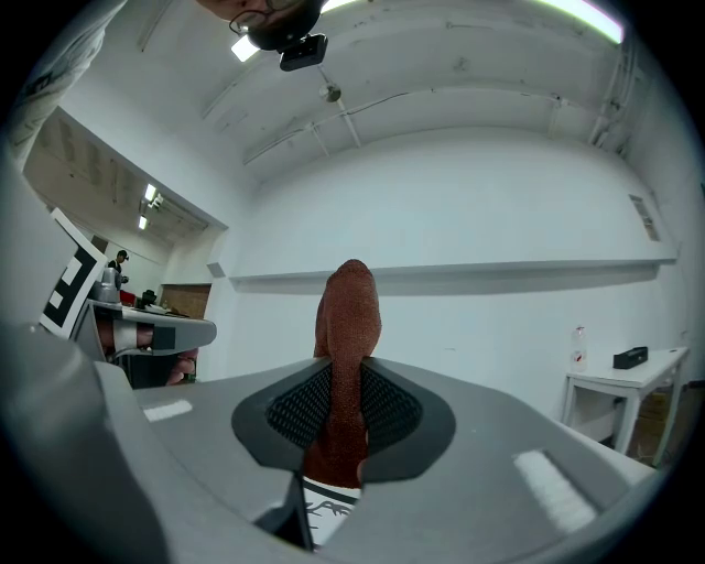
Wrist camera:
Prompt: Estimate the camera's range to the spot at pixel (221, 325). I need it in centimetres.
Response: 152.6

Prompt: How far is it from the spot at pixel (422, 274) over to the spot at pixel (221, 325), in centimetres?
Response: 204.2

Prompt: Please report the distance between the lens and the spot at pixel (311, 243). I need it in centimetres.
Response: 131.8

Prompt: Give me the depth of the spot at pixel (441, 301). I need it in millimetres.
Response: 962

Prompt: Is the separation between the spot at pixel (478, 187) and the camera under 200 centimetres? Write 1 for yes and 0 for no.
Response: 1

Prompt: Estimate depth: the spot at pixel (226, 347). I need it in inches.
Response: 59.6

